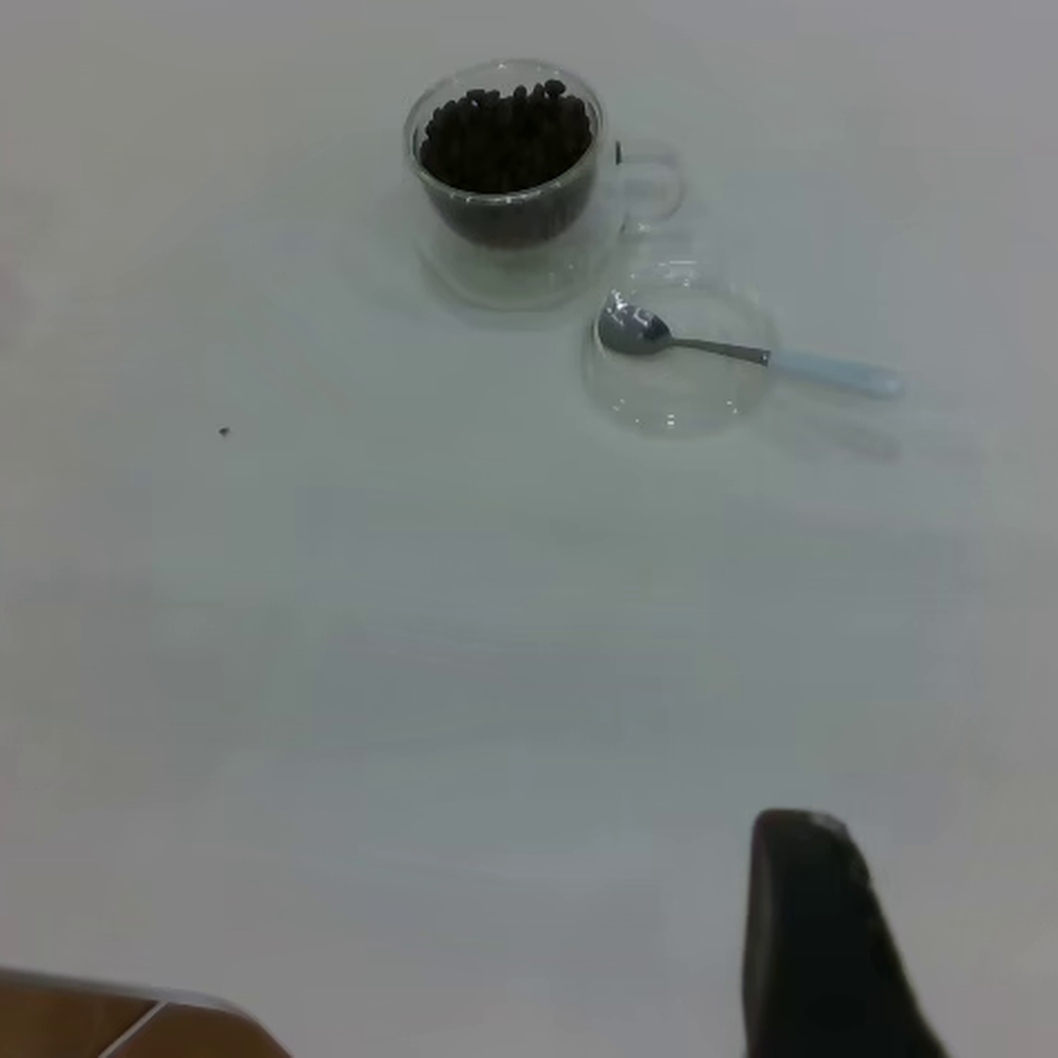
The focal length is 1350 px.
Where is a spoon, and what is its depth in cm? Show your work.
Location: (630, 331)
Edges: (600, 317), (879, 396)
Size in the image = sqrt((879 - 600)**2 + (396 - 317)**2) = 290 px
Actual size ~ 12.6 cm
Depth = focal length * actual size / size in the image = 1350 * 12.6 / 290 = 58.7 cm
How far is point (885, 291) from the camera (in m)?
0.61
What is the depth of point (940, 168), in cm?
64.1
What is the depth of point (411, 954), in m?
0.47
